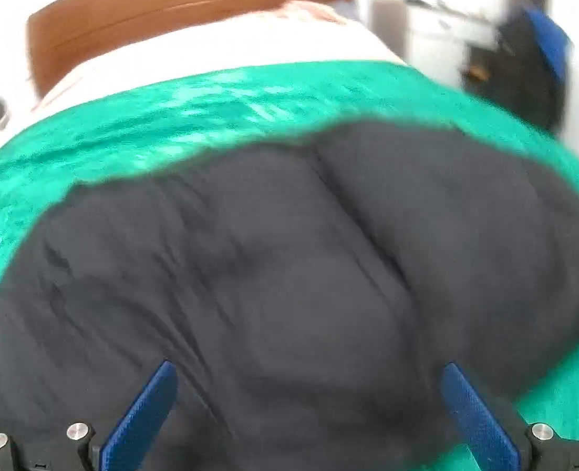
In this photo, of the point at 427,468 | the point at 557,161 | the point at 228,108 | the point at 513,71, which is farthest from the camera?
the point at 513,71

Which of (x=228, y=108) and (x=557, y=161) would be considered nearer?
(x=557, y=161)

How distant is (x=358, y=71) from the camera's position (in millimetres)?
870

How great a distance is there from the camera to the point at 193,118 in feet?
1.945

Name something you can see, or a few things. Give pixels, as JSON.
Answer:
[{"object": "wooden headboard", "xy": [185, 1]}, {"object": "black puffer jacket", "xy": [290, 290]}]

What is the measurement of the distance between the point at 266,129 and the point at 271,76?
16.57 inches

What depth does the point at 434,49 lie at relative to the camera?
4.817 ft

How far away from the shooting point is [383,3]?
5.052 feet

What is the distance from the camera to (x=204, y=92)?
764 mm

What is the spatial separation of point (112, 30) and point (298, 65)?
48.71 inches

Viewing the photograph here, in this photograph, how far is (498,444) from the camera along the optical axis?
5.7 cm

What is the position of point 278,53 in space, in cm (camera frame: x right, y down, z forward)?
(-5.2, -74.5, 118.2)

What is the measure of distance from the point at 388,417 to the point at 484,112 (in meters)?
0.692

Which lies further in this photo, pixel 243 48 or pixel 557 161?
pixel 243 48

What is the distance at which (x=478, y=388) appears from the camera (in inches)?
3.12

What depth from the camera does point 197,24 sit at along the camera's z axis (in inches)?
56.92

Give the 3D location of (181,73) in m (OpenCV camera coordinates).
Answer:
(-0.395, -0.593, 1.032)
